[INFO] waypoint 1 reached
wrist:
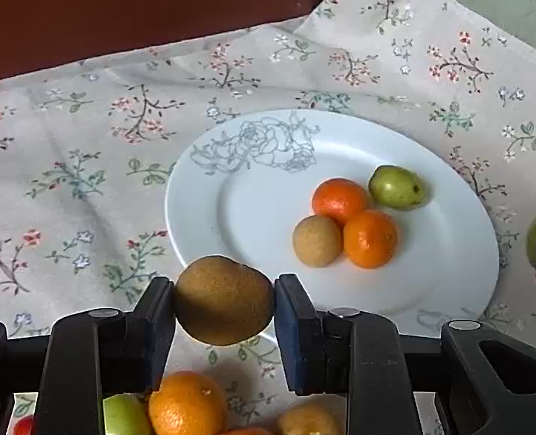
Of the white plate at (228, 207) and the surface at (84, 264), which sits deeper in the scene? The white plate at (228, 207) is farther.
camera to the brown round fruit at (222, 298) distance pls Looks like 0.148 metres.
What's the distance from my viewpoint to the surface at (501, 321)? Around 0.301 metres.
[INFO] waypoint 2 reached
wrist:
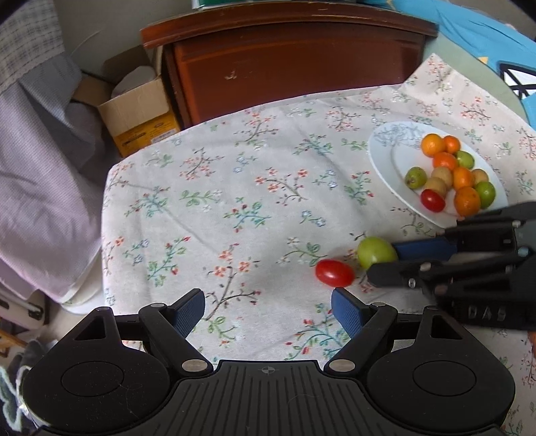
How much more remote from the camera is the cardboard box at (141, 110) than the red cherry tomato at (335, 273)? The cardboard box at (141, 110) sits 0.200 metres further back.
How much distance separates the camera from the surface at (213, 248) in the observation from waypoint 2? Roughly 0.217 metres.
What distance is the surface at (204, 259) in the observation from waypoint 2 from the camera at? 0.209 metres from the camera.
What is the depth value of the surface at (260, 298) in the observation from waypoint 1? The surface at (260, 298) in the observation from waypoint 1 sits about 0.151 metres away.
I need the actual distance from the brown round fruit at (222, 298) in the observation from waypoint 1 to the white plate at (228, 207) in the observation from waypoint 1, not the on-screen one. Looks like 0.183 metres.
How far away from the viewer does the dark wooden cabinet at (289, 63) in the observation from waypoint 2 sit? It's roughly 0.305 metres from the lens.
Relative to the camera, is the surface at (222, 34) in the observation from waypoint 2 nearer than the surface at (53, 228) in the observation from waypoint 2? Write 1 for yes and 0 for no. 1
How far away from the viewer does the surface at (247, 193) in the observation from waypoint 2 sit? The depth is 0.255 metres.
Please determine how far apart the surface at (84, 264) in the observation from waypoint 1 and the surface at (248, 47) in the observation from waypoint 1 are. Approximately 0.261 metres.
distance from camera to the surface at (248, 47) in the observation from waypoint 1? Roughly 0.461 metres from the viewpoint.
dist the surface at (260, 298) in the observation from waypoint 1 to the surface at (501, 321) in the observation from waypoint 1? Estimated: 0.209 metres.
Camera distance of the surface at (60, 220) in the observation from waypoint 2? Somewhere near 0.340 metres.
